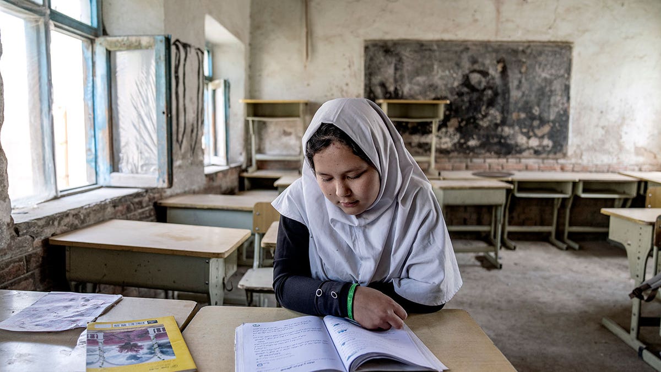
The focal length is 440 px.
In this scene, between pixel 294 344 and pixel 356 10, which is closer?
pixel 294 344

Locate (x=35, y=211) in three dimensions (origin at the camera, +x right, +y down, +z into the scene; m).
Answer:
(-1.46, 0.13, 2.20)

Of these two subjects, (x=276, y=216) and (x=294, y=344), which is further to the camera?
(x=276, y=216)

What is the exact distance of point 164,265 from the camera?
204cm

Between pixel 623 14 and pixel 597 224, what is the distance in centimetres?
249

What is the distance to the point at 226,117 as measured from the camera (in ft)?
17.0

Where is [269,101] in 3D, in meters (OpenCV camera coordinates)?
(-0.67, -0.93, 4.91)

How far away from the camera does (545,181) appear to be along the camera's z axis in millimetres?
5102

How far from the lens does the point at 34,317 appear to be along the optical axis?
3.61 feet

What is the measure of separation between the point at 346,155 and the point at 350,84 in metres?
4.41

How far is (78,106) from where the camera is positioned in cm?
296

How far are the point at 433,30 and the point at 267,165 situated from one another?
8.49 ft

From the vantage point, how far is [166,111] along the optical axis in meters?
3.10

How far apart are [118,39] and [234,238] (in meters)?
1.73

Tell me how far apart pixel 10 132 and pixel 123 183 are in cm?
85

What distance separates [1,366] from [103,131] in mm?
2460

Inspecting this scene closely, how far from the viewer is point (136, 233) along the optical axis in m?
2.24

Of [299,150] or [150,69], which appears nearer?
[150,69]

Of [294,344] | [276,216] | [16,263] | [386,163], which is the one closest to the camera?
[294,344]

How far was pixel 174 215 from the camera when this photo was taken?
3.13 meters

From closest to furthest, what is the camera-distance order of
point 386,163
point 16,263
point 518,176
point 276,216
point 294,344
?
point 294,344 → point 386,163 → point 16,263 → point 276,216 → point 518,176

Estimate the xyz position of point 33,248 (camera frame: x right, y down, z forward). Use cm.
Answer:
(-136, 29, 203)

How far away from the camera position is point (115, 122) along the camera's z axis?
10.1 ft
